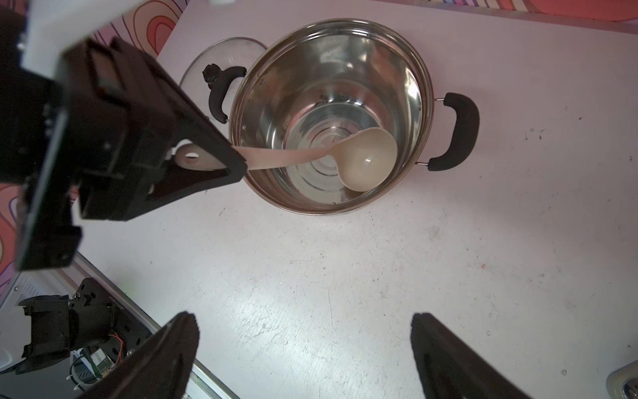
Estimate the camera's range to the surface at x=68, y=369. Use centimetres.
Approximately 41.9 centimetres
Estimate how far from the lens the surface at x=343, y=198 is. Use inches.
Approximately 14.9 inches
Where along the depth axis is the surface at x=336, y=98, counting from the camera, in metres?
Approximately 0.405 metres
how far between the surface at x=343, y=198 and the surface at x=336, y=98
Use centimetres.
Approximately 17.1 centimetres
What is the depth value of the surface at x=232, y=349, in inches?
Approximately 14.3 inches
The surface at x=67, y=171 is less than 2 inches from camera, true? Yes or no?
No
